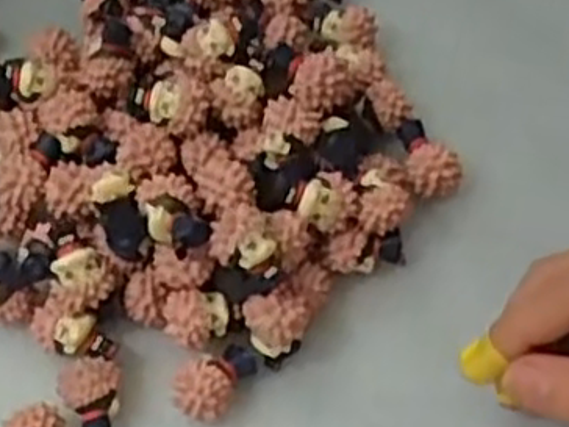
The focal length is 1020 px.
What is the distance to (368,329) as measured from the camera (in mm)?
364

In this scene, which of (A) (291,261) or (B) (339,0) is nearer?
(A) (291,261)

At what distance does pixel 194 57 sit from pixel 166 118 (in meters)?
0.028

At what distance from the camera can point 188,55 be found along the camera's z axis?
37.1 cm

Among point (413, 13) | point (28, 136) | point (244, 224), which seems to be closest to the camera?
point (244, 224)

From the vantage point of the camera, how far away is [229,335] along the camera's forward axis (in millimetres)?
355

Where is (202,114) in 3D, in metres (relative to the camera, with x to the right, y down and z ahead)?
(-0.029, -0.035, 0.357)

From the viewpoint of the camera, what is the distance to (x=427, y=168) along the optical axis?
1.249 feet

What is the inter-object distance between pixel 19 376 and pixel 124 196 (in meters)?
0.072

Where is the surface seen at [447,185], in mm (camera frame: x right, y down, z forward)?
(60, -11, 384)

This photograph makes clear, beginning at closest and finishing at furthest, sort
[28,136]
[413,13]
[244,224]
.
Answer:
[244,224] → [28,136] → [413,13]

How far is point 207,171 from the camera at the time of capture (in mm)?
347

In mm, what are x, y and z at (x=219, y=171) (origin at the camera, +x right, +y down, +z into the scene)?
(-22, -14, 345)

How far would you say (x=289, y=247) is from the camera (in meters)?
0.346

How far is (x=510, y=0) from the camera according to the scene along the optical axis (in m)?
0.437

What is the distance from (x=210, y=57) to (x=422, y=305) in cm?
11.6

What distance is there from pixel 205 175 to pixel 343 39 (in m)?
0.100

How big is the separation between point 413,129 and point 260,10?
8.0cm

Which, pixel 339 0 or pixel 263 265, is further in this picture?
pixel 339 0

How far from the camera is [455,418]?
13.60 inches

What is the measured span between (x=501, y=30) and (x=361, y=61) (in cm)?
6.7

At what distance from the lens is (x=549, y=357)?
0.319m

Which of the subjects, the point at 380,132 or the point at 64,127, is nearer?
the point at 64,127
